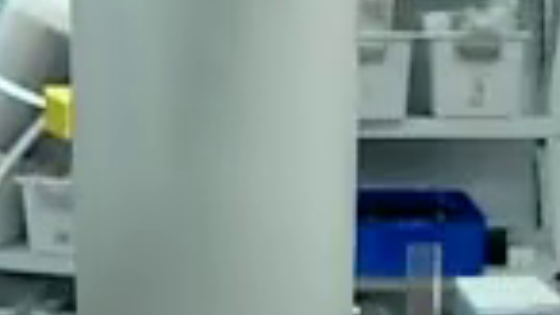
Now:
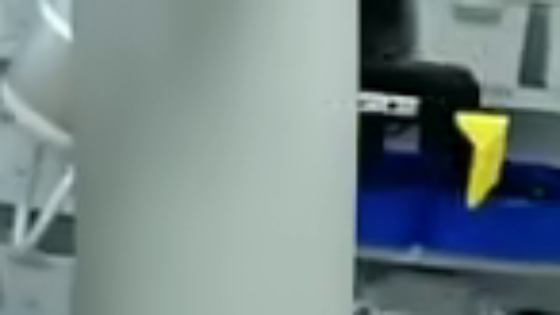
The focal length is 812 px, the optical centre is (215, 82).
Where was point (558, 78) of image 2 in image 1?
[444, 106]
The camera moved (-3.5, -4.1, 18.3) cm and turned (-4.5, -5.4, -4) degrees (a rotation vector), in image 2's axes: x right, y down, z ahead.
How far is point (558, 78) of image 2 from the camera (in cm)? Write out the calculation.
Match in image 1: (444, 106)
Lens distortion: too large to triangulate
Estimated depth ≈ 187.5 cm
